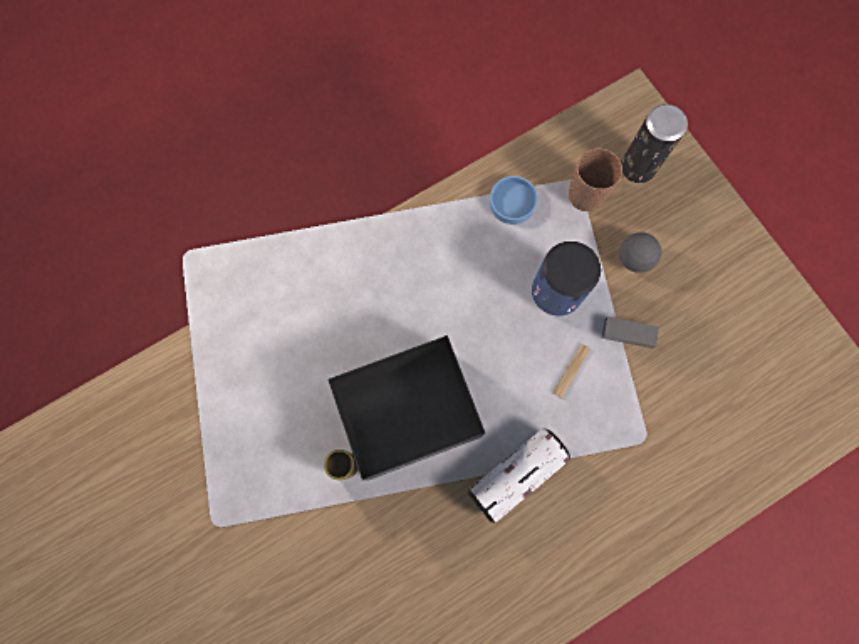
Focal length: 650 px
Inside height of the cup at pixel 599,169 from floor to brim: 8 centimetres
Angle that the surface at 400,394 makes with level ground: 0 degrees
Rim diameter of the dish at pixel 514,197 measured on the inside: 6 centimetres
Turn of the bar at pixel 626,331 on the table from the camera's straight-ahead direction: 74 degrees
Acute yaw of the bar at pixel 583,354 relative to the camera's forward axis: 36 degrees
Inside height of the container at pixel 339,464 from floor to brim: 6 centimetres
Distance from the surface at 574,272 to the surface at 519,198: 19 centimetres
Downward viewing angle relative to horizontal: 77 degrees
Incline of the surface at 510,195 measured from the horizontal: 0 degrees
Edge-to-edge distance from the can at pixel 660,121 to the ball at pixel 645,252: 9 centimetres
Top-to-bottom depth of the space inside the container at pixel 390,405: 9 centimetres
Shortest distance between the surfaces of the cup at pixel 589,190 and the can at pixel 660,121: 3 centimetres
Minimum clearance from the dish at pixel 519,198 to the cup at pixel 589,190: 5 centimetres
